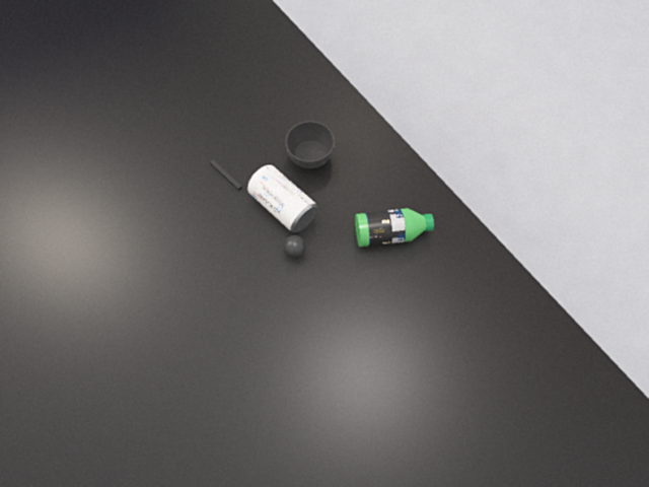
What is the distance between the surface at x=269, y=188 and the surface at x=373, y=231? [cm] 19.9 centimeters.
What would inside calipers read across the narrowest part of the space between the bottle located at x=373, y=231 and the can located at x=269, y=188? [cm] 7.0 centimeters.
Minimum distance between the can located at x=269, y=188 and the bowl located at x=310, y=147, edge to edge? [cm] 3.7 centimeters.
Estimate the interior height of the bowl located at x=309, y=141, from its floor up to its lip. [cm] 4.1 centimeters.
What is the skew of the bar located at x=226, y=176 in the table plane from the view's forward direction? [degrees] 44 degrees.
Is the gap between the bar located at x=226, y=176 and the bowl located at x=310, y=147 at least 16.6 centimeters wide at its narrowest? No.
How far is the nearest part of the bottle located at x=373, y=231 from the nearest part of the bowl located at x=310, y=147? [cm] 12.4 centimeters.
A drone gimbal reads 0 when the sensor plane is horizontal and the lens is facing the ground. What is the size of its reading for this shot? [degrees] 24 degrees.
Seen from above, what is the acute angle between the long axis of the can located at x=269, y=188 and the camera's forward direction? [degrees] 45 degrees.
